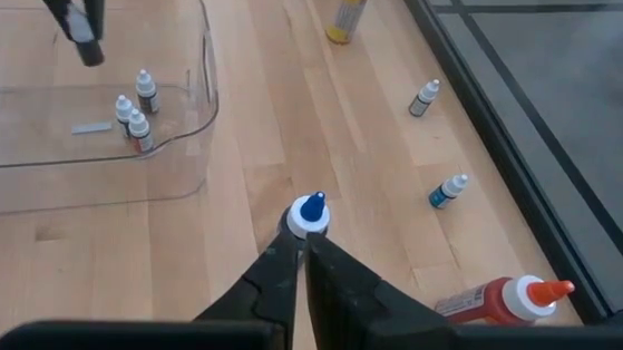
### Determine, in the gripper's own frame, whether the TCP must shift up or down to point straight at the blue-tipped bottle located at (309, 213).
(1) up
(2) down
(2) down

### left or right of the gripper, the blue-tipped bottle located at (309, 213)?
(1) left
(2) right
(2) right

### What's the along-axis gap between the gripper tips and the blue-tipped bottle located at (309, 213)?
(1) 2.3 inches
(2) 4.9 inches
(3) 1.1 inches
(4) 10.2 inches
(2) 4.9 inches

